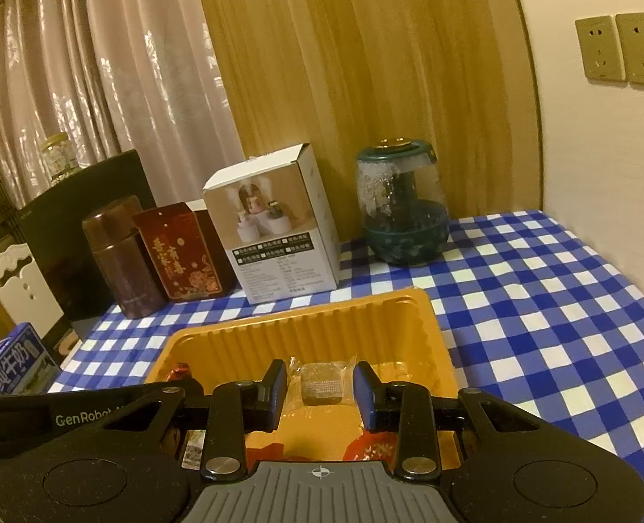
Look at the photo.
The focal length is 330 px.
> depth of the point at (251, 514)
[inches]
Maybe 1.6 in.
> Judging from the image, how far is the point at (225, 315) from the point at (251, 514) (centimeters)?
44.8 cm or so.
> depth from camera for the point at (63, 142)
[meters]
That's 0.669 m.
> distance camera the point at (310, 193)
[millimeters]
About 407 mm from the camera.
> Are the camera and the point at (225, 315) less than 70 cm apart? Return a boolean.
True
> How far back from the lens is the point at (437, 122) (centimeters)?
48.0 cm or so.
